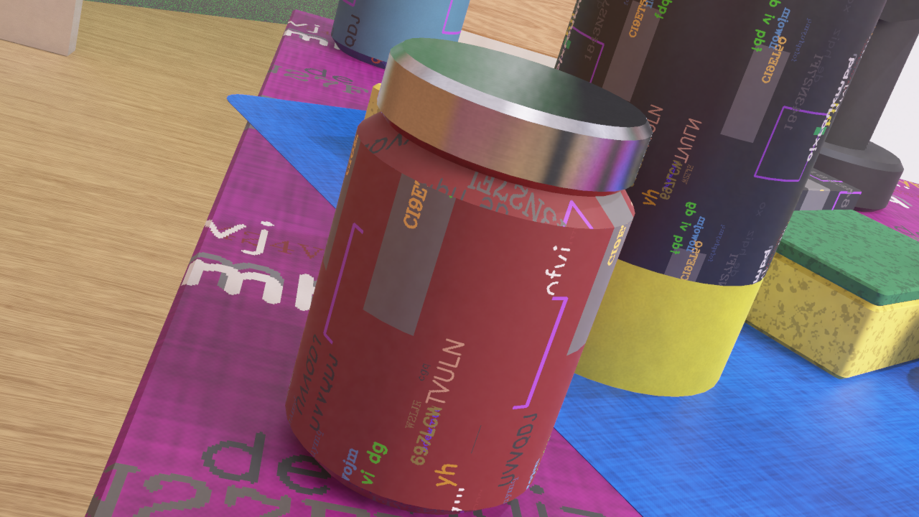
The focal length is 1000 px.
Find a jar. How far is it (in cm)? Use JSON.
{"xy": [462, 275], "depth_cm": 19.6}
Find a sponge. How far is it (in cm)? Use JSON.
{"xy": [841, 293], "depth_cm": 37.0}
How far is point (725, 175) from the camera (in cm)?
28.7
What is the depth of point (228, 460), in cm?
22.2
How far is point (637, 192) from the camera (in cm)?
29.1
